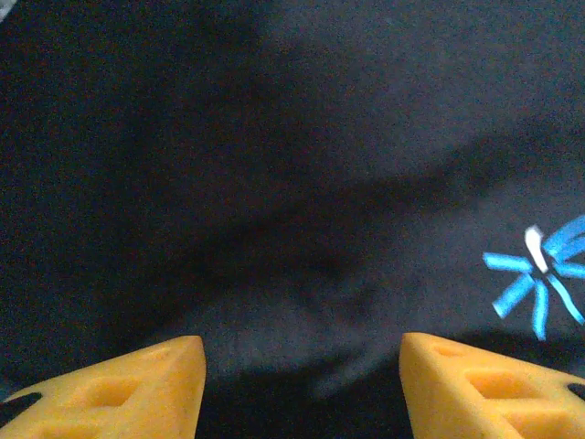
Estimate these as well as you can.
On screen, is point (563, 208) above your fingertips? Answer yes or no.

Yes

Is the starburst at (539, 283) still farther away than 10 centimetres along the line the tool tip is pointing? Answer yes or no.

No

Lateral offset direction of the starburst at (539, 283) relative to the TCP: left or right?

Right

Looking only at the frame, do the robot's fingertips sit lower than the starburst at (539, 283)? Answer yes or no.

Yes

